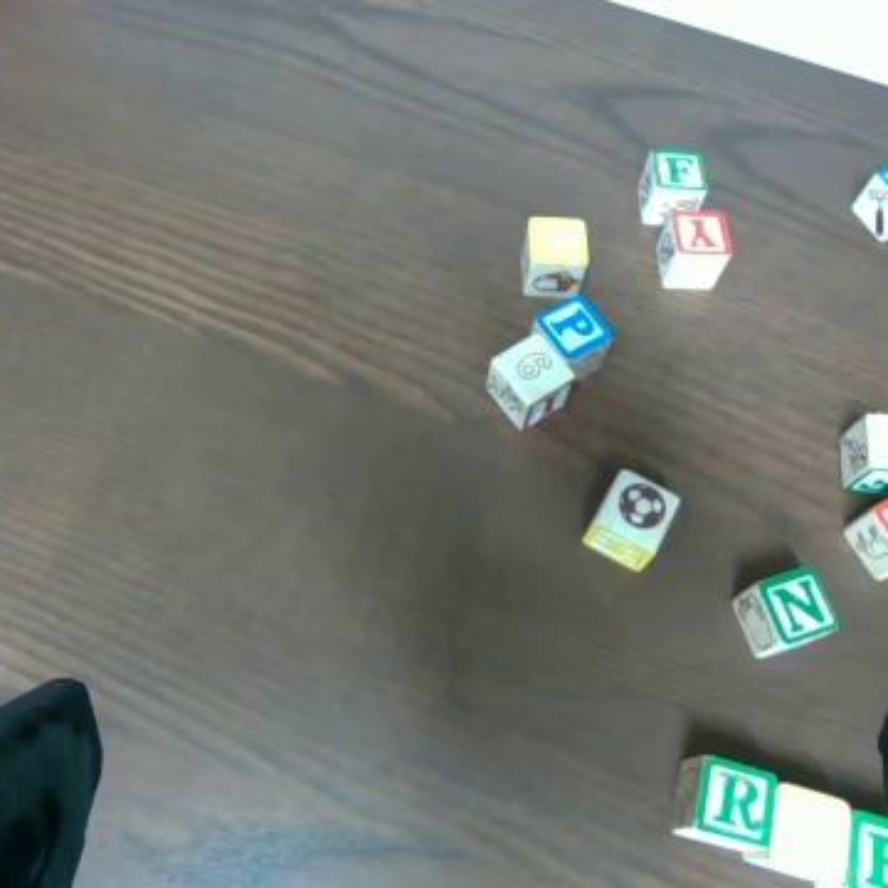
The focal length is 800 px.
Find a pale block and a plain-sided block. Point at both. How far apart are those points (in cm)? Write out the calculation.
Pale block: at (531, 378), depth: about 38.1 cm
Plain-sided block: at (635, 516), depth: about 35.4 cm
Offset in the image plane: about 7.7 cm
Depth offset = 38.1 - 35.4 = 2.7 cm
Distance = sqrt(offset in the image plane^2 + depth offset^2) = sqrt(7.7^2 + 2.7^2) = 8.2 cm
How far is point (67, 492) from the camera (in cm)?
36.8
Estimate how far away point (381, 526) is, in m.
0.374
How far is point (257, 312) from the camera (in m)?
0.418
